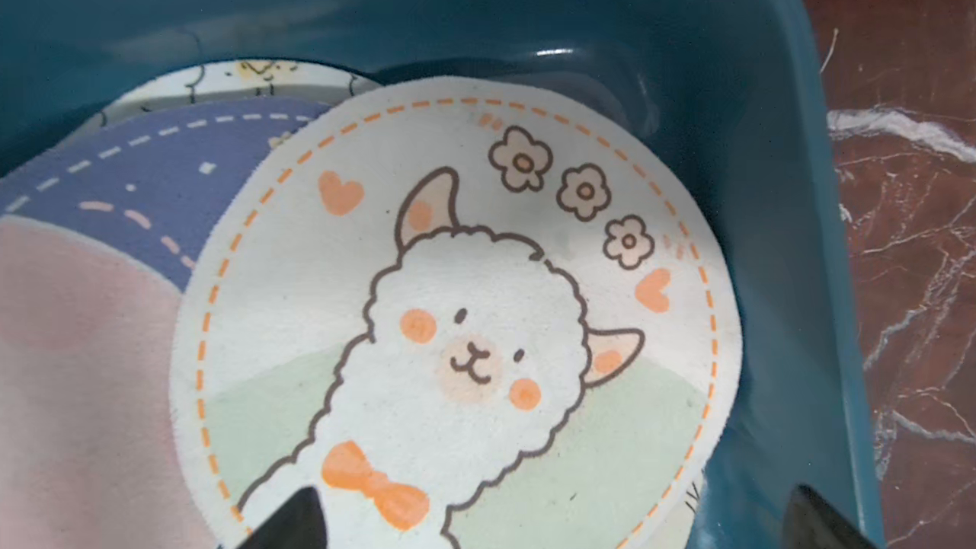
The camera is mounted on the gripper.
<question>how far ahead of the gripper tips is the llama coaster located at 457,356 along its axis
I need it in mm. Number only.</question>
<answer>65</answer>
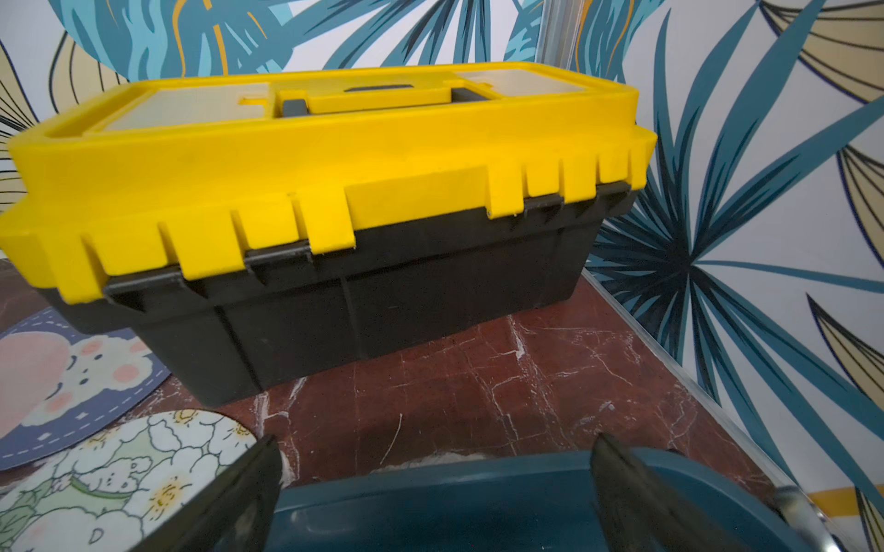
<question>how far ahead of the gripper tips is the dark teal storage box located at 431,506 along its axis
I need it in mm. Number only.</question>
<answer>18</answer>
